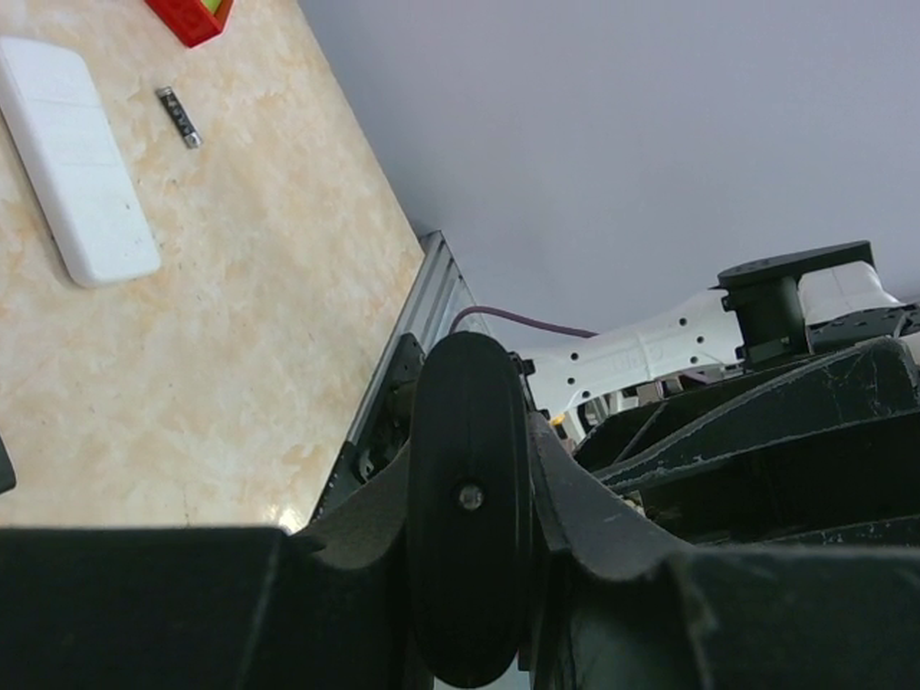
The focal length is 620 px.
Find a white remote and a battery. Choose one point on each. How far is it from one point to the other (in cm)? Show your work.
White remote: at (38, 72), depth: about 32.6 cm
Battery: at (164, 92), depth: about 42.5 cm
Difference in the image plane: about 3.4 cm
Depth difference = 42.5 - 32.6 = 9.9 cm
Straight-line distance = sqrt(difference in the image plane^2 + depth difference^2) = sqrt(3.4^2 + 9.9^2) = 10.5 cm
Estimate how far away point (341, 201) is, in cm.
63.3
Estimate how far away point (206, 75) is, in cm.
47.8
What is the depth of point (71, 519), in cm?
31.0
